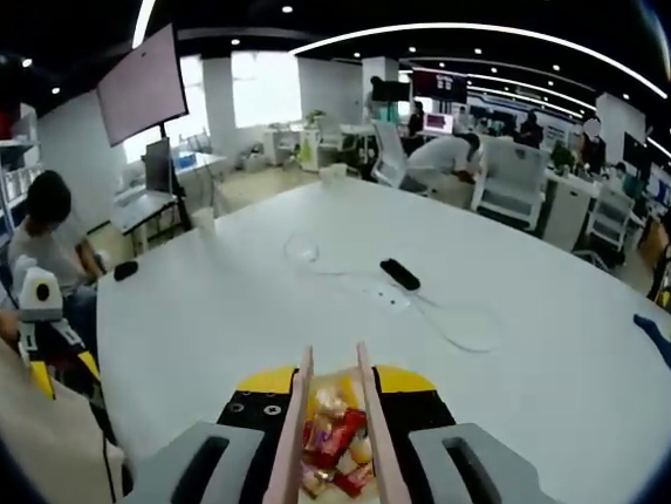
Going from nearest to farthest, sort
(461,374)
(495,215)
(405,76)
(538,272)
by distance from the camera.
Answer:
(461,374) < (538,272) < (495,215) < (405,76)

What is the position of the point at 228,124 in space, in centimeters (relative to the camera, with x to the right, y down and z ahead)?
(-211.5, -252.1, 414.1)

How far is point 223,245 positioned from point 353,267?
1.327 ft

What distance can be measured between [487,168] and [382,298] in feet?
5.01

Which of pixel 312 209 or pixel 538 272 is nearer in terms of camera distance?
pixel 538 272

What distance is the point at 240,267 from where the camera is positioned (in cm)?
60.6

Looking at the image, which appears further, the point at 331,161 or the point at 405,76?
the point at 405,76

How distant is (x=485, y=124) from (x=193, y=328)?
6.57 m

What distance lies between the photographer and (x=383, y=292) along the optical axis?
0.51 m

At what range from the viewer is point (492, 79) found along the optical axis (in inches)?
159.66

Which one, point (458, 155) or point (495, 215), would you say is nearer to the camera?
point (495, 215)

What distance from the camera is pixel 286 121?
4.90 m

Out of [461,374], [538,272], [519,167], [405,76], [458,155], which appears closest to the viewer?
[461,374]

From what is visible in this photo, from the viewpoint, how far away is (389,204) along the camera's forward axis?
91.1 cm

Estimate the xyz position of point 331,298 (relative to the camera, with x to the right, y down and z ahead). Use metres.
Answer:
(-0.007, 0.095, 0.505)

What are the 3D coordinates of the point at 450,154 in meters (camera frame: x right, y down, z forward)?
(0.952, -0.813, 1.794)

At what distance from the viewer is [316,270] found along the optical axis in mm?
587

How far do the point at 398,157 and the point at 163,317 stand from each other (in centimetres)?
183.2

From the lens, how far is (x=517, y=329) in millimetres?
387

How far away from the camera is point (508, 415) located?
0.816 feet

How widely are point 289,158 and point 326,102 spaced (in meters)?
2.12

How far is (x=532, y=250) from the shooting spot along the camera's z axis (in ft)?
2.03
